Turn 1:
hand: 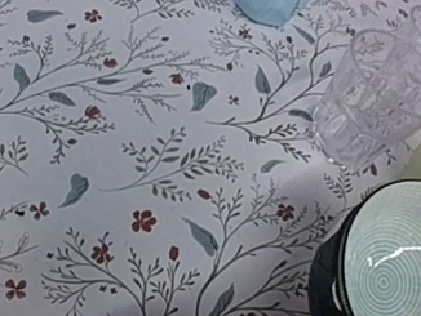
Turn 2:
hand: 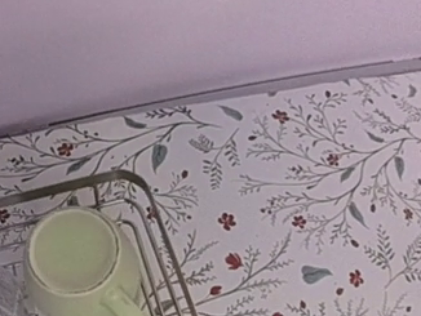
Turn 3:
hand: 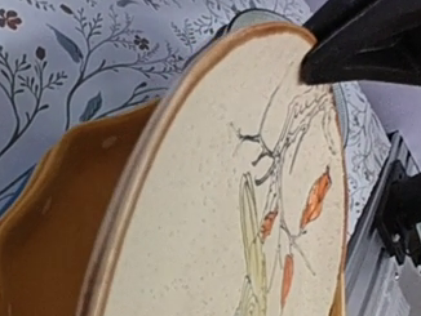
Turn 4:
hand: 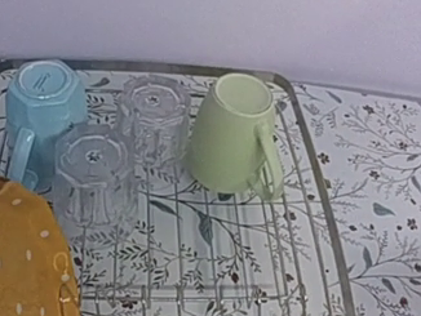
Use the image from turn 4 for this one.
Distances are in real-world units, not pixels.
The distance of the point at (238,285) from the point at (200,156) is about 13.2 centimeters.
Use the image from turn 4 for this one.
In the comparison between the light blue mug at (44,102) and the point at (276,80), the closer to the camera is the light blue mug at (44,102).
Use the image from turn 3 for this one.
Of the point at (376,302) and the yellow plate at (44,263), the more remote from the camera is the point at (376,302).
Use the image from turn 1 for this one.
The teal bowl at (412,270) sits 26.2 centimeters from the camera.
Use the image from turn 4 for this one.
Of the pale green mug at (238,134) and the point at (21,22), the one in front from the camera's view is the pale green mug at (238,134).
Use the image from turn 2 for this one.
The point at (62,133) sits 43.0 centimeters from the camera.
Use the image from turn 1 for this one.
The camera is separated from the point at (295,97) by 38.2 centimeters.
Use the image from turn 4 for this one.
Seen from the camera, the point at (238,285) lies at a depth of 42.1 centimeters.
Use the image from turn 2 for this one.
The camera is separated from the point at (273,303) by 38.2 centimeters.
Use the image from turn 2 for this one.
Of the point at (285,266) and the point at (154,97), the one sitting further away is the point at (154,97).
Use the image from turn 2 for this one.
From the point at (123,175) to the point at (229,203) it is 10.6 centimeters.
